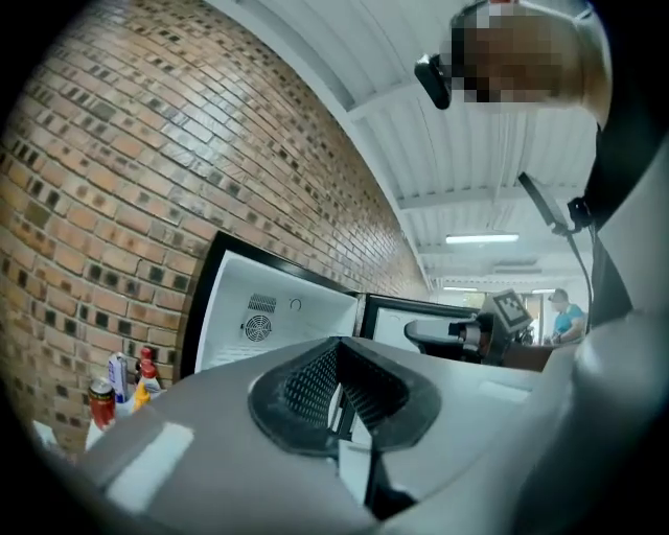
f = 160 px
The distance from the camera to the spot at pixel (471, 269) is 360 cm.
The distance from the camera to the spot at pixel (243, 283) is 40 cm.
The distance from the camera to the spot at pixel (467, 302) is 417 cm.
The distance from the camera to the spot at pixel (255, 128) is 51 cm.
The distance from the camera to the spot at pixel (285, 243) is 67 cm.
